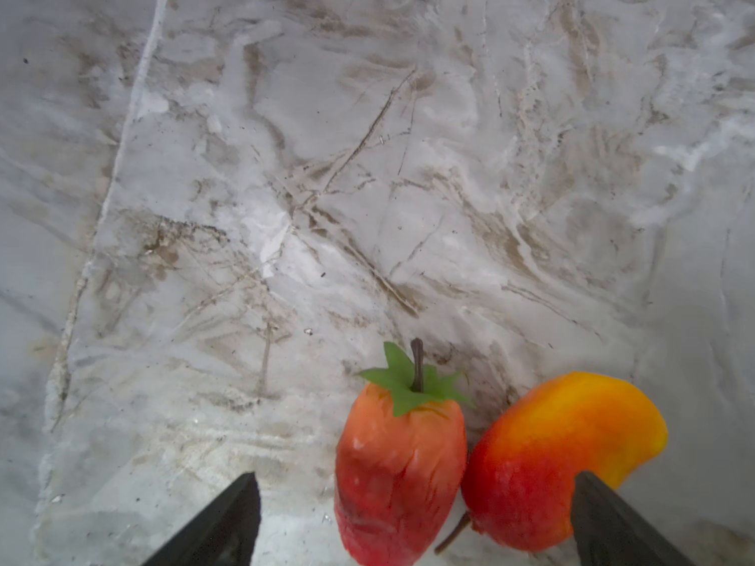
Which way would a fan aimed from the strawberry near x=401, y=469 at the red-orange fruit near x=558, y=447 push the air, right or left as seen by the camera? Right
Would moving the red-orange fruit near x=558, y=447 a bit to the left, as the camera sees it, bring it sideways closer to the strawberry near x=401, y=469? Yes
